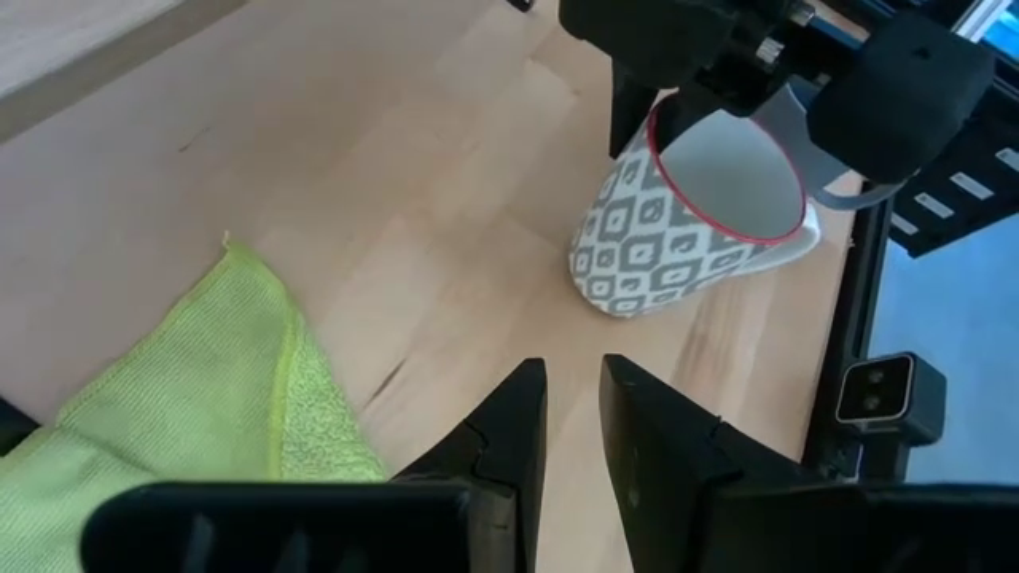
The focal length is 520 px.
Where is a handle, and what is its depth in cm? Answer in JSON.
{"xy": [787, 252], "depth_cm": 23.0}
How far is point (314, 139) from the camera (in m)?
0.301
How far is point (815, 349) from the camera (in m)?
0.346
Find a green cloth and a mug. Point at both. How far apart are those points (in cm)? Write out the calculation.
Green cloth: at (217, 406), depth ≈ 23.0 cm
Mug: at (702, 217), depth ≈ 21.4 cm
Difference in the image plane ≈ 22.8 cm
Depth difference = 23.0 - 21.4 = 1.6 cm
Distance = √(difference in the image plane² + depth difference²) = √(22.8² + 1.6²) = 22.9 cm
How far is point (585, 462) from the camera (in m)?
0.271
